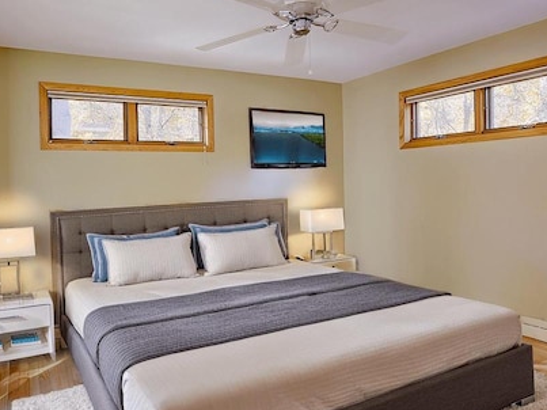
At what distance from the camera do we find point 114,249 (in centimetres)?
348

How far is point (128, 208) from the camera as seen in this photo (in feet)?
13.2

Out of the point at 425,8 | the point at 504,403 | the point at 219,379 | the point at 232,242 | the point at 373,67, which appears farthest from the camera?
the point at 373,67

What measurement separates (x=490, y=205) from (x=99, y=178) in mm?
3470

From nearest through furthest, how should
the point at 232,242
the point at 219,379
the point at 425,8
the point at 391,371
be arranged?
the point at 219,379
the point at 391,371
the point at 425,8
the point at 232,242

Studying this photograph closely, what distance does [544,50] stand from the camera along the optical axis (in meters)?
3.60

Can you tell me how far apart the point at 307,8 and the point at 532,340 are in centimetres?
321

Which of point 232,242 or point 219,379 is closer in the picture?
point 219,379

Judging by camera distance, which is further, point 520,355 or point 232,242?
point 232,242

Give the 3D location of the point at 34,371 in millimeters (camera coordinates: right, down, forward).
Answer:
(-1750, 1216, 3156)

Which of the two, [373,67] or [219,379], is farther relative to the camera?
[373,67]

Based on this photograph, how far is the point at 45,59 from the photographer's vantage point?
12.0ft

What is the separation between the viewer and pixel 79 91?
3.81 m

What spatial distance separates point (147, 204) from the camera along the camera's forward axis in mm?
4165

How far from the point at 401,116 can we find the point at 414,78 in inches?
15.6

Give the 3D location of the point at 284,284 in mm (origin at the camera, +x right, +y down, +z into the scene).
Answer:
(71, 584, 3333)

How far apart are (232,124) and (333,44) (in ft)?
4.44

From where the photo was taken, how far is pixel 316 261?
490 cm

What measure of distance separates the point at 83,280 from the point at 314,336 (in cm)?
221

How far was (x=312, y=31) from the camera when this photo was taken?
3.52 metres

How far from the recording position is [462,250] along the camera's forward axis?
4.33 meters

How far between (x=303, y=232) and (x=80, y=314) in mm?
2842

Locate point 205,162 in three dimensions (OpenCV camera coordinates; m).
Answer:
(-0.70, -0.44, 4.50)
